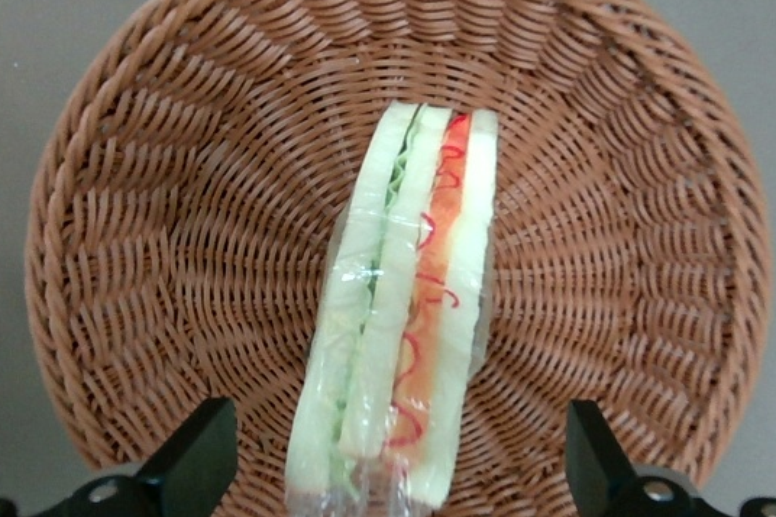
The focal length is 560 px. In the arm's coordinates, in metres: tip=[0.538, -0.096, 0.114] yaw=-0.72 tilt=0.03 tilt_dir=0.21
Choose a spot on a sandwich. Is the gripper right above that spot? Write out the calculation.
Sandwich: at (407, 310)
Spot straight below the gripper: (405, 408)
Offset right in the picture ≈ 0.000 m
Offset up in the picture ≈ 0.025 m
Picture right, in the arm's axes = (cos(yaw), sin(yaw)) = (cos(-0.72), sin(-0.72)) = (0.752, -0.659)
Picture up, in the arm's axes = (-sin(yaw), cos(yaw)) = (0.659, 0.752)
Move = offset right * picture right + offset up * picture up = 0.000 * (0.752, -0.659) + 0.025 * (0.659, 0.752) = (0.016, 0.019) m
Goal = tip + move = (0.538, -0.096) + (0.016, 0.019) = (0.554, -0.077) m
Distance to move = sqrt(0.016^2 + 0.019^2) = 0.025 m
Lined up (within 0.02 m)? 0.025 >= 0.02, so no
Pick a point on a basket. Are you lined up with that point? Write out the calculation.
Basket: at (170, 164)
Spot straight below the gripper: (405, 408)
Offset right in the picture ≈ -0.106 m
Offset up in the picture ≈ 0.069 m
Picture right, in the arm's axes = (cos(yaw), sin(yaw)) = (cos(-0.72), sin(-0.72)) = (0.752, -0.659)
Picture up, in the arm's axes = (-sin(yaw), cos(yaw)) = (0.659, 0.752)
Move = offset right * picture right + offset up * picture up = -0.106 * (0.752, -0.659) + 0.069 * (0.659, 0.752) = (-0.034, 0.122) m
Goal = tip + move = (0.538, -0.096) + (-0.034, 0.122) = (0.504, 0.026) m
Distance to move = sqrt((-0.034)^2 + 0.122^2) = 0.127 m
Lined up (within 0.02 m)? 0.127 >= 0.02, so no
